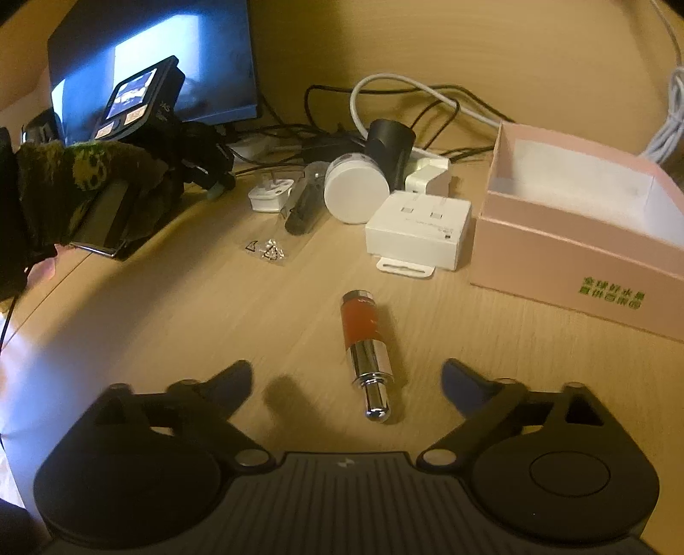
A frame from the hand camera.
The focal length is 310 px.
**Question:** Relative to the camera, is the spot at pixel column 380, row 85 nearer than the spot at pixel column 477, row 293?
**Answer:** No.

**Question:** Relative to the camera, is the spot at pixel column 419, row 60 nearer than the spot at pixel column 534, row 371?
**Answer:** No.

**Question:** Relative to the camera, is the spot at pixel column 374, row 71 nearer than the spot at pixel column 128, row 273?
**Answer:** No.

**Question:** depth from camera for the spot at pixel column 242, row 321
Give it in centimeters. A rough figure will do. Tell me briefly.
**Answer:** Close to 22 cm.

